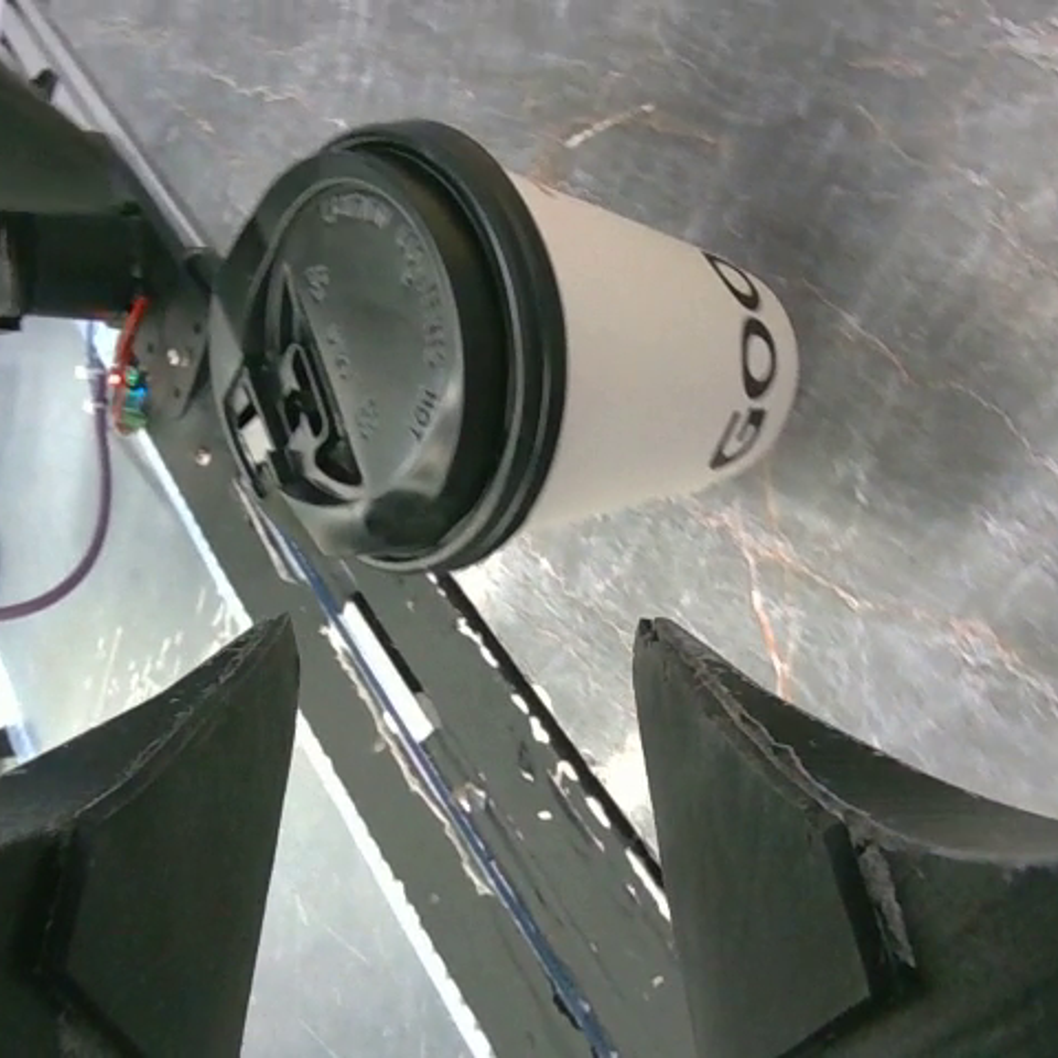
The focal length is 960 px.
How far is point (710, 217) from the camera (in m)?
0.261
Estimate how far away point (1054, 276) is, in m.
0.200
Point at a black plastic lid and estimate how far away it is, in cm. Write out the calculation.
Pixel: (371, 358)
Edges: (385, 131), (385, 565)
Size in the image = 565 − 131 = 434 px
Actual size ≈ 8.1 cm
Depth = focal length × actual size ÷ size in the image = 960 × 8.1 ÷ 434 = 17.9 cm
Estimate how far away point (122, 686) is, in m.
0.598
